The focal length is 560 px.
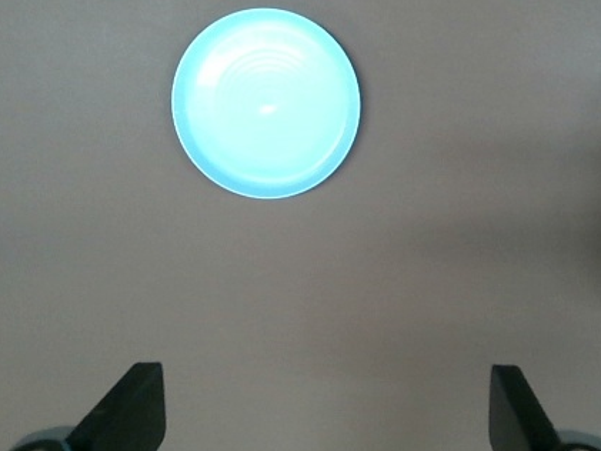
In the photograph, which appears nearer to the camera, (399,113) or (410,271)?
(399,113)

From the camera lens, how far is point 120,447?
0.13 m

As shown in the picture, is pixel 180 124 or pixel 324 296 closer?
pixel 180 124

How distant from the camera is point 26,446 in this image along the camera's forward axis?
116 millimetres

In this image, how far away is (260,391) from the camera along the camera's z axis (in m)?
0.64

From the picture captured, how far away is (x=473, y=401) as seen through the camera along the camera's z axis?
61.0 centimetres

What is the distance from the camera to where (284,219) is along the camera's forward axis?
587 millimetres

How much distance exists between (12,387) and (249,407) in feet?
0.88

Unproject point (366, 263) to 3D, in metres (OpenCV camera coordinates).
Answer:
(0.071, 0.040, 0.588)

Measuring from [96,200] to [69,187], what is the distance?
3.1 centimetres

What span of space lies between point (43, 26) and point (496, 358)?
58.6 centimetres

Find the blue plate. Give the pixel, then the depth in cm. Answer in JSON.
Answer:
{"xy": [266, 103], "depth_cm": 55.6}

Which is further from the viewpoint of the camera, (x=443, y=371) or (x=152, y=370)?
(x=443, y=371)

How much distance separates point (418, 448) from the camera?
0.63m

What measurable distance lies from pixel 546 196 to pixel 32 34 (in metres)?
0.55

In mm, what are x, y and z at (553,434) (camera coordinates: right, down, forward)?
(53, 44, 114)

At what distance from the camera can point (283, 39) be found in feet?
1.76

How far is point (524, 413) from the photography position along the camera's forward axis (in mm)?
122
